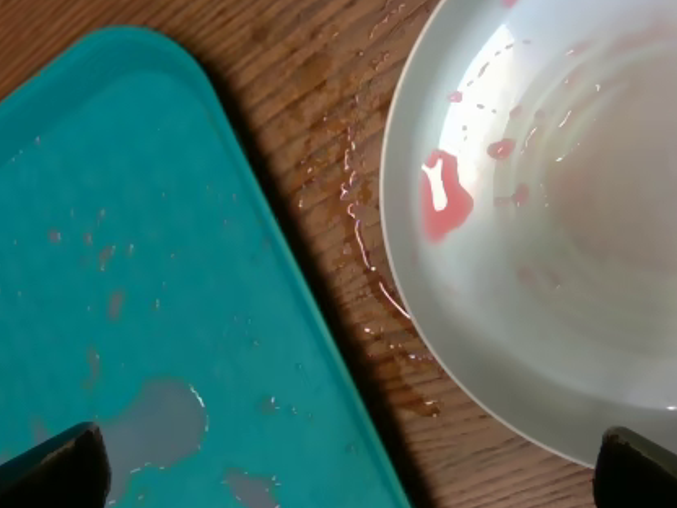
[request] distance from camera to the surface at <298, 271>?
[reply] about 0.209 m
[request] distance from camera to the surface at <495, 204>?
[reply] about 0.182 m
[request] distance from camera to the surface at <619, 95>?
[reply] about 0.169 m
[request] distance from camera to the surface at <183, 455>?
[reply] about 0.255 m
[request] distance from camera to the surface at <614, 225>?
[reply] about 0.177 m
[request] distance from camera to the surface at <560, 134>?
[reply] about 0.174 m
